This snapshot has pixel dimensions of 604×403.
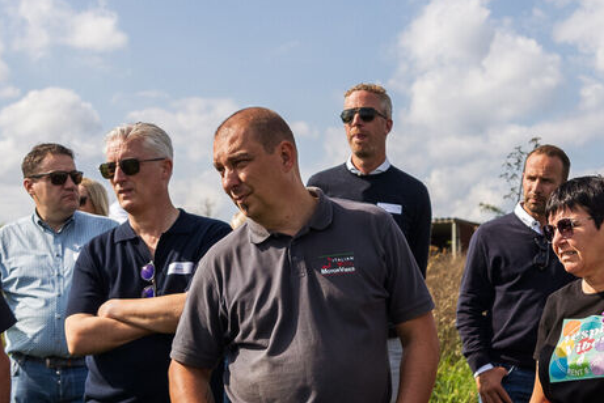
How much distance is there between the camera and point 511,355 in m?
4.57

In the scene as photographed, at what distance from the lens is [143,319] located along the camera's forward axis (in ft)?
11.7

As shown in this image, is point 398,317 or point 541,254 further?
point 541,254

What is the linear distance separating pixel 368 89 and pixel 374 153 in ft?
1.23

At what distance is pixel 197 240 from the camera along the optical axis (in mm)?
3838

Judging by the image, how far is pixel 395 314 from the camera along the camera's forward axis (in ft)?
10.0

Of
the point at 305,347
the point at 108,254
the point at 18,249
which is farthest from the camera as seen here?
the point at 18,249

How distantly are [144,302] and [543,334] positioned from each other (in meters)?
1.55

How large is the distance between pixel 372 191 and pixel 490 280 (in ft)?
2.75

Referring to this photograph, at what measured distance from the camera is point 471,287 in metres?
4.80

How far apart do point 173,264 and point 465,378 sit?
6.59 meters

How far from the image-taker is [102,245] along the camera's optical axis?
12.9 feet

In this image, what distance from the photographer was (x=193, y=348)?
122 inches

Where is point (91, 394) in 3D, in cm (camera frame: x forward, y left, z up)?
(374, 87, -80)

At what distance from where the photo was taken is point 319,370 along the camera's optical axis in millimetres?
2827

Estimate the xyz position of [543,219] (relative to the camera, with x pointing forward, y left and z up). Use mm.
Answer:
(4635, -1282, -93)

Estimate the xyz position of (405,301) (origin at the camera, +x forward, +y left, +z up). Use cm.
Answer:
(305, -36, -35)

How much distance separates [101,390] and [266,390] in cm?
106

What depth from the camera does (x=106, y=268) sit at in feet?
12.6

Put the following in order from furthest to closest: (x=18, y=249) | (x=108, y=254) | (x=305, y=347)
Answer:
(x=18, y=249)
(x=108, y=254)
(x=305, y=347)

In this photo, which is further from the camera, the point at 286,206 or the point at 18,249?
the point at 18,249

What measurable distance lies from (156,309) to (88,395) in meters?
0.56

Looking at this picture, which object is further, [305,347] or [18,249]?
[18,249]
